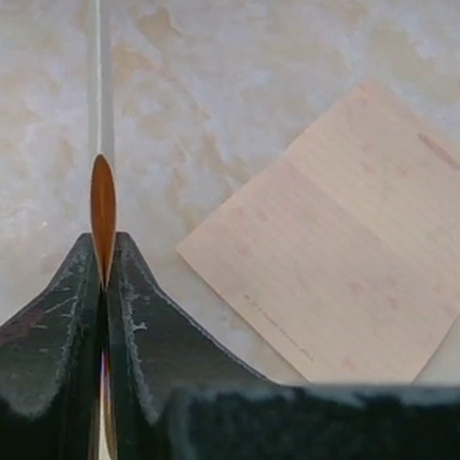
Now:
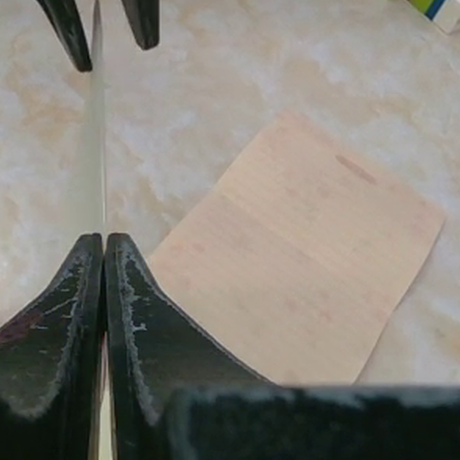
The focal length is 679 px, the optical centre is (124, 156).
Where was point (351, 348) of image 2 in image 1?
[415, 340]
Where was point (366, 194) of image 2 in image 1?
[448, 179]
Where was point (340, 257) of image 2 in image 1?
[412, 242]
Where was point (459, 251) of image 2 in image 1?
out of view
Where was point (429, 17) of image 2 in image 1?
out of view
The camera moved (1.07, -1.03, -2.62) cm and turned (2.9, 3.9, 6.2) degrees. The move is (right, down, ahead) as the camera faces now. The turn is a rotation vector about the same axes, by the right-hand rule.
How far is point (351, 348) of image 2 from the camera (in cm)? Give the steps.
In image 1: (415, 340)
Lens distortion: small
Without the rotation = (415, 340) rotated by (-2.9, -3.9, -6.2) degrees = (385, 342)
Disparity in x = 385 - 351 = 34 px
Pixels from centre = 385 - 124 = 261 px
Depth = (focal length × move right - pixels from centre × move ahead) / disparity = (679 × 1.07 - 261 × (-2.62)) / 34 = (726.53 - (-683.82)) / 34 = 1410.35 / 34 = 41.5 cm
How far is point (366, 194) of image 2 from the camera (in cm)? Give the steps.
In image 1: (448, 179)
Lens distortion: small
Without the rotation = (448, 179) rotated by (-2.9, -3.9, -6.2) degrees = (396, 181)
Disparity in x = 396 - 366 = 30 px
Pixels from centre = 396 - 124 = 272 px
Depth = (focal length × move right - pixels from centre × move ahead) / disparity = (679 × 1.07 - 272 × (-2.62)) / 30 = (726.53 - (-712.64)) / 30 = 1439.17 / 30 = 48.0 cm
